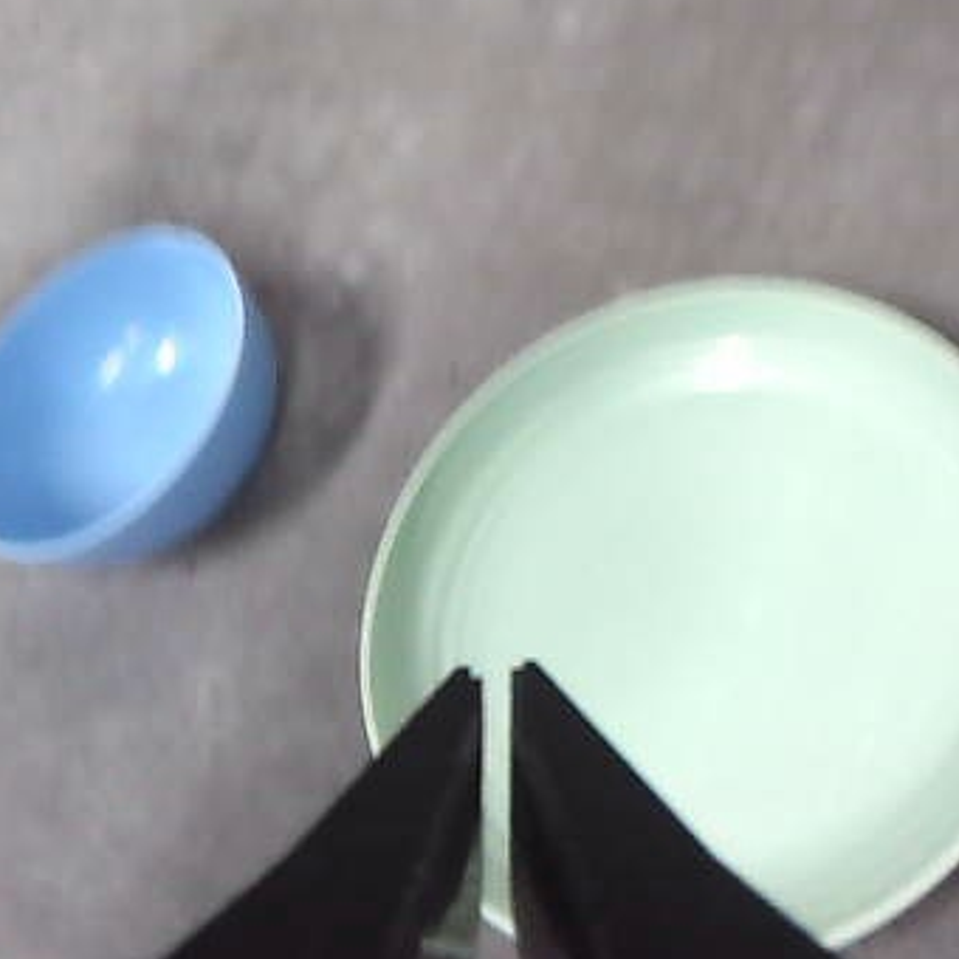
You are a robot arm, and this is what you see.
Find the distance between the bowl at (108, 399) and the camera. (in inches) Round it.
~21 inches
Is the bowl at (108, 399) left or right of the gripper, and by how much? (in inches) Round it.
6 inches left
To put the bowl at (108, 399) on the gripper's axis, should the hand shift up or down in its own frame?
down
